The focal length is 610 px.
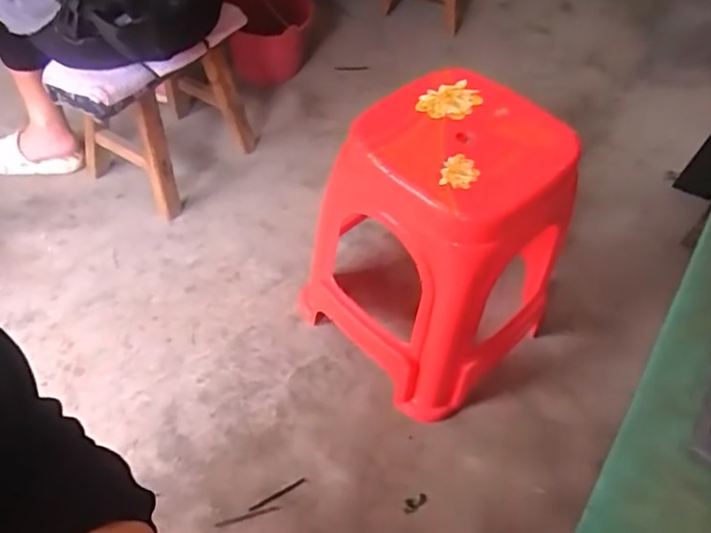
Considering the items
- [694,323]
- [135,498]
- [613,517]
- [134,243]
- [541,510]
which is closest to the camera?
[135,498]

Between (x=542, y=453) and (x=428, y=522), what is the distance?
0.786 feet

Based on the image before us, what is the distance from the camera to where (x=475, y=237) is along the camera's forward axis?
2.817 feet

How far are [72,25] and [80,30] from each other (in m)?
0.013

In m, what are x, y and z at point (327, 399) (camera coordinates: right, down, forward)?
(-0.054, 0.254, 1.181)

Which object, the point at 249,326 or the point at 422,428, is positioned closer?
the point at 422,428

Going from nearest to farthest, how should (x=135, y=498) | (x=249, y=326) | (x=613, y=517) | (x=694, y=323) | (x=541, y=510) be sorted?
(x=135, y=498) → (x=613, y=517) → (x=694, y=323) → (x=541, y=510) → (x=249, y=326)

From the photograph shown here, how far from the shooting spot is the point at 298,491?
105.6 cm

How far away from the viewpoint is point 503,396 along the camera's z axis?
1.189 metres

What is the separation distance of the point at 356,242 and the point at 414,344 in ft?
1.369

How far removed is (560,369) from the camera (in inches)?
47.88

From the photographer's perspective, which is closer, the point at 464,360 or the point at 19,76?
the point at 464,360

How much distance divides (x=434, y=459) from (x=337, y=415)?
0.632 ft

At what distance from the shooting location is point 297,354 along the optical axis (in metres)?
1.239

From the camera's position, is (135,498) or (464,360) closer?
(135,498)

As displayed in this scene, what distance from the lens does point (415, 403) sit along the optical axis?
1146mm

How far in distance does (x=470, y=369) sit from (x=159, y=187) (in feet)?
2.699

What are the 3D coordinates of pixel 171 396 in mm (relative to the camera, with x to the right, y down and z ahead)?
(-357, 251, 1181)

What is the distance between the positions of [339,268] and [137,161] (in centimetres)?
52.2

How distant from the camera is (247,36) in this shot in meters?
1.610

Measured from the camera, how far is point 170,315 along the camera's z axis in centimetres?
127.9

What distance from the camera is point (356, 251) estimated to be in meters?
1.399

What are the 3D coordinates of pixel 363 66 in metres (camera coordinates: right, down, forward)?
(0.024, -0.597, 1.825)
